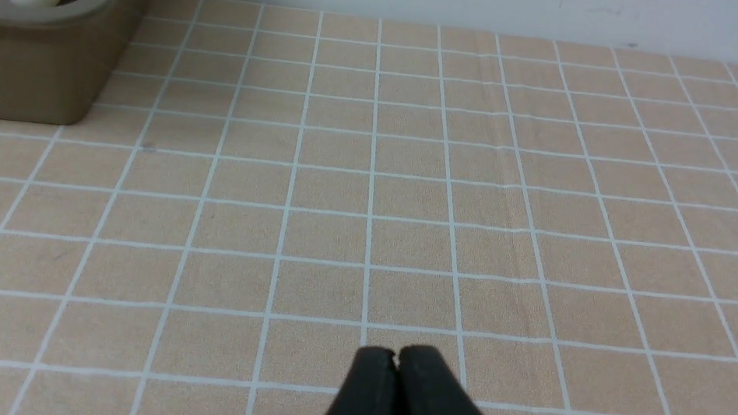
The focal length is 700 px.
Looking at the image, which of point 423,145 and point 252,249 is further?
point 423,145

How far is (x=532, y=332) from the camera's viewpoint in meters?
0.349

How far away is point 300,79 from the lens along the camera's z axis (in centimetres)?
50.2

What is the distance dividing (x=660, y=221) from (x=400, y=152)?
0.532 ft

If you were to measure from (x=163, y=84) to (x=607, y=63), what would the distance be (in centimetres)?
33.7

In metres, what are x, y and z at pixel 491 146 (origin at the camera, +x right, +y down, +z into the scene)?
(0.080, -0.040, 0.462)

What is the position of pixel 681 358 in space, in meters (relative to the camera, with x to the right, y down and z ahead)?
(0.153, 0.074, 0.344)

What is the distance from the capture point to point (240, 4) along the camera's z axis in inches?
22.72

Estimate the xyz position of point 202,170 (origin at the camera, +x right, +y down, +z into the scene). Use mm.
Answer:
(-99, -22, 419)

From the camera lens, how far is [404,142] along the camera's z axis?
0.458m

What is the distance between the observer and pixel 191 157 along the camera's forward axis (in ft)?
1.400

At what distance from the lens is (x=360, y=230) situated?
0.392 meters

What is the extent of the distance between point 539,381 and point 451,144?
18.2 cm

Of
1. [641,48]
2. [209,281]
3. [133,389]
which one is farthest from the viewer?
[641,48]

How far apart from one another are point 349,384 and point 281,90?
0.409 metres

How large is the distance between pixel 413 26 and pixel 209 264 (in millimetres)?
301

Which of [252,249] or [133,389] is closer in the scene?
[133,389]

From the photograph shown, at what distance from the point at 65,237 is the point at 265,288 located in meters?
0.110

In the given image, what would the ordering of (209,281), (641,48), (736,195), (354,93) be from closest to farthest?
(209,281)
(736,195)
(354,93)
(641,48)

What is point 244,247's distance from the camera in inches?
14.78

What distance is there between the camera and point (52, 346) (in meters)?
0.319

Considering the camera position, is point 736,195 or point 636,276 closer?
point 636,276

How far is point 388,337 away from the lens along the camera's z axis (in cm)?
33.9
